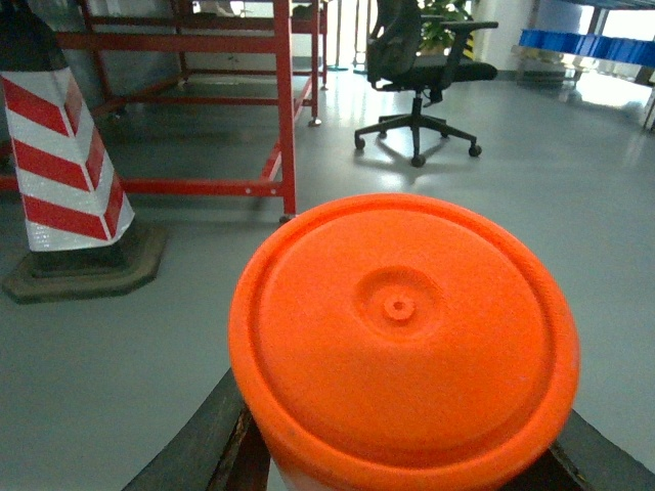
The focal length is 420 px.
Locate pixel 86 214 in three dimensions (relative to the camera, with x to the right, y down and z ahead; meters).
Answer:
(-0.624, -0.099, 1.023)

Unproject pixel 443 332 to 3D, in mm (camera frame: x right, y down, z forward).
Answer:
(16, 12, 63)

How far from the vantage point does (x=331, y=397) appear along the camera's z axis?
2.38 inches

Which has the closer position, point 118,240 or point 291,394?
point 291,394

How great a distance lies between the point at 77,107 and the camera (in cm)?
98.0

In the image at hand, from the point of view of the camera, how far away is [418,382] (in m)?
0.062

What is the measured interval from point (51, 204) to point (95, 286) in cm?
22.6

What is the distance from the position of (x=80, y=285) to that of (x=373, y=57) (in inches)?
62.37

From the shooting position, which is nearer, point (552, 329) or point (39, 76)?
point (552, 329)

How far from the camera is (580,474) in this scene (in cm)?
6.2

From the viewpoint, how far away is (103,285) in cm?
105.0

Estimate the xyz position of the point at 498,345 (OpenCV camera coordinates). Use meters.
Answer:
(0.024, 0.014, 0.062)

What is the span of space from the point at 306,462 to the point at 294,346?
0.65 inches

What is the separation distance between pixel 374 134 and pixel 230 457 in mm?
2470

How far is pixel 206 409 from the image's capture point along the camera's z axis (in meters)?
0.071

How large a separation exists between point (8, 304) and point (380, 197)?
1259 millimetres

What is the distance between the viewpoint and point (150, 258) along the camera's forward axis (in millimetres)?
1167

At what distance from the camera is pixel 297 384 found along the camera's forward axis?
6.1 centimetres

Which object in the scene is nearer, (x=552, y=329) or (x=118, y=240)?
(x=552, y=329)

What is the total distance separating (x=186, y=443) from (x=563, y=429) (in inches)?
2.37

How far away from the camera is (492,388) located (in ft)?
0.198
